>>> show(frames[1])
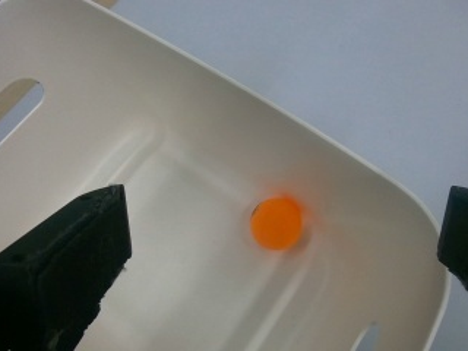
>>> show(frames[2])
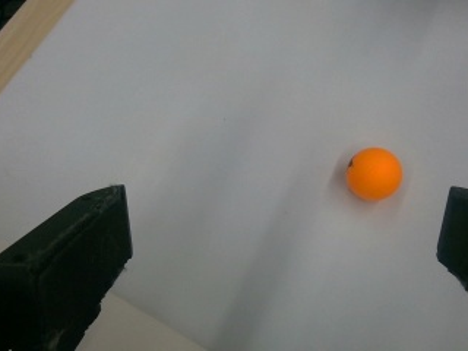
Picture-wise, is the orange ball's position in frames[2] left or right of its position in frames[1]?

Right.

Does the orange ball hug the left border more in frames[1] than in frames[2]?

Yes.

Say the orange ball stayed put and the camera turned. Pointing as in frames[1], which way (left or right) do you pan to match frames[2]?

Left.

